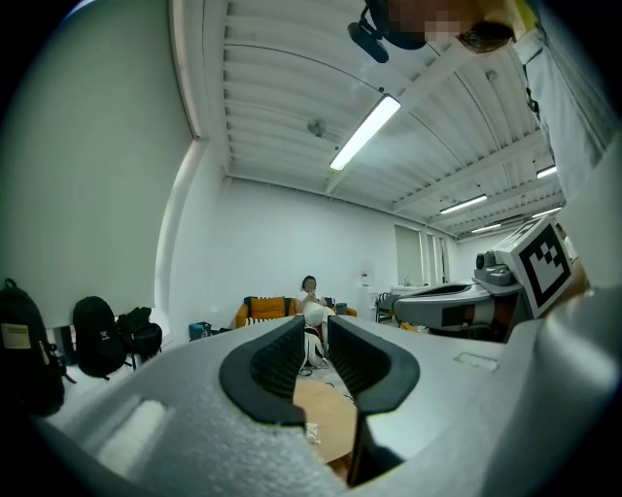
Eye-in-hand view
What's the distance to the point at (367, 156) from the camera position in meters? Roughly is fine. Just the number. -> 2.1
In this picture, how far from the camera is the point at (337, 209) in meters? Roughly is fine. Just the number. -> 3.1
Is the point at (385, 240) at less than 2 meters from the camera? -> no
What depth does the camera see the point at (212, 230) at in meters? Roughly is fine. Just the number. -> 2.2
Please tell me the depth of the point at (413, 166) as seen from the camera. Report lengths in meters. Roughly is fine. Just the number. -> 2.1
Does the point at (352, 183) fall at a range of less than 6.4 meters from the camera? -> yes
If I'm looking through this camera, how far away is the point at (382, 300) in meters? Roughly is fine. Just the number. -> 2.3
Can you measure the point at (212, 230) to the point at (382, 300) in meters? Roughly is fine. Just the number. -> 3.1
